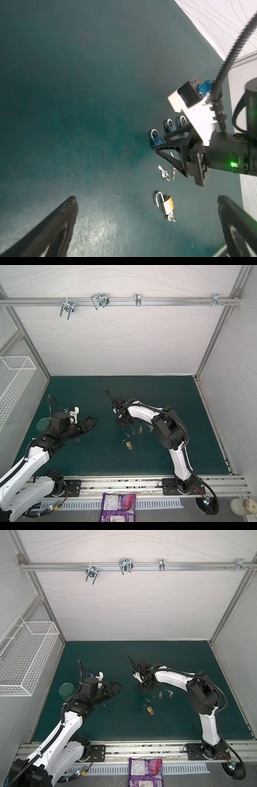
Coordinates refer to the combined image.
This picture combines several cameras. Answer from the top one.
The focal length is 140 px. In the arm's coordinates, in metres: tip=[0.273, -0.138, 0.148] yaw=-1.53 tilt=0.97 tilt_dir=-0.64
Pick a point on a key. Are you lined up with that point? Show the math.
Key: pixel (171, 217)
Going straight down, the gripper lands at: (73, 182)
Error right in the image: about 0.204 m
Error up in the image: about -0.085 m
Image right, in the arm's axes = (cos(yaw), sin(yaw)) = (cos(-1.53), sin(-1.53)) = (0.041, -0.999)
Image up, in the arm's axes = (-sin(yaw), cos(yaw)) = (0.999, 0.041)
Move = error right * image right + error up * image up = 0.204 * (0.041, -0.999) + (-0.085) * (0.999, 0.041) = (-0.077, -0.207) m
Target = tip + move = (0.273, -0.138) + (-0.077, -0.207) = (0.196, -0.345) m
Length of the move = sqrt((-0.077)^2 + (-0.207)^2) = 0.221 m
Lined up (within 0.02 m)? 0.221 >= 0.02, so no
